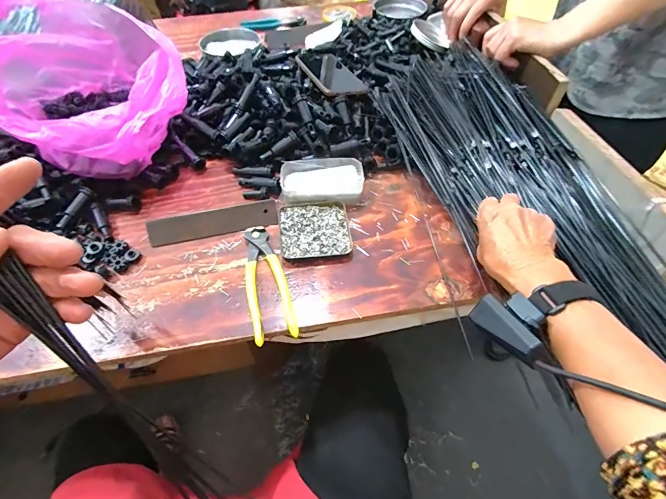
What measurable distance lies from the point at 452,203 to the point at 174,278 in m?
0.386

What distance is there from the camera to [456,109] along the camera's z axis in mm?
562

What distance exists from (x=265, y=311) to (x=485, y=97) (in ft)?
1.504

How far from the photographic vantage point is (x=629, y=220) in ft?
1.465

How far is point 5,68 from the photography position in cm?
47.1

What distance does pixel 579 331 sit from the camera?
0.945ft

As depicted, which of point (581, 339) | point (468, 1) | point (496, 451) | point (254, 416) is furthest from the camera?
point (254, 416)

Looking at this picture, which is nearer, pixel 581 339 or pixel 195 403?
pixel 581 339

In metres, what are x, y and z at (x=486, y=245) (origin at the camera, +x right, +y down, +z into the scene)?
(0.161, -0.004, 0.378)

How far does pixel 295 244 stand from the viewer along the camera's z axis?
1.578 feet

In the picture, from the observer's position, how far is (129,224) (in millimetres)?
514

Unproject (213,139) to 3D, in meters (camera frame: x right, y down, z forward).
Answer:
(-0.193, -0.177, 0.577)

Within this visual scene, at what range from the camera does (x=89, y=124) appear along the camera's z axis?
1.531 ft

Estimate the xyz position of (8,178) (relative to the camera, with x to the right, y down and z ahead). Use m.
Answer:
(-0.192, -0.042, 0.209)

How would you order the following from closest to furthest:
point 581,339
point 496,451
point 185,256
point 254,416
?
point 581,339 < point 185,256 < point 496,451 < point 254,416

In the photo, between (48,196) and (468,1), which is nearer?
(48,196)

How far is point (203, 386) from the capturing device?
3.429ft

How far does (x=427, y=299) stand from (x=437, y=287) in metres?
0.023

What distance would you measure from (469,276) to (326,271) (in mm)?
184

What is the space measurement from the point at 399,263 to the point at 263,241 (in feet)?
0.608

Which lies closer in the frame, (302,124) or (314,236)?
(314,236)

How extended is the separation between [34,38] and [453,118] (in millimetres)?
599

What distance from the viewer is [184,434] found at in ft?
3.235
